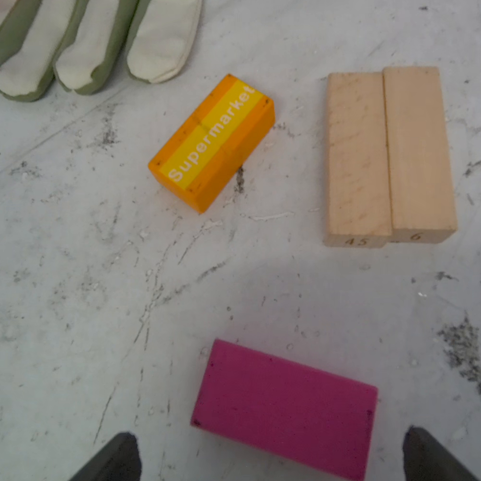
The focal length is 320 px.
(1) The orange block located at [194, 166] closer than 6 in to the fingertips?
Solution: Yes
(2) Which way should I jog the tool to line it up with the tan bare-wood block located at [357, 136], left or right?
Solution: The tan bare-wood block located at [357, 136]? right.
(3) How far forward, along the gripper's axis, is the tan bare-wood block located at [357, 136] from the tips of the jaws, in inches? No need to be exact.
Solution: 3 in.
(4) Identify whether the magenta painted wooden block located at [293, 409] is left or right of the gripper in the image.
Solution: Right, judging by the image.
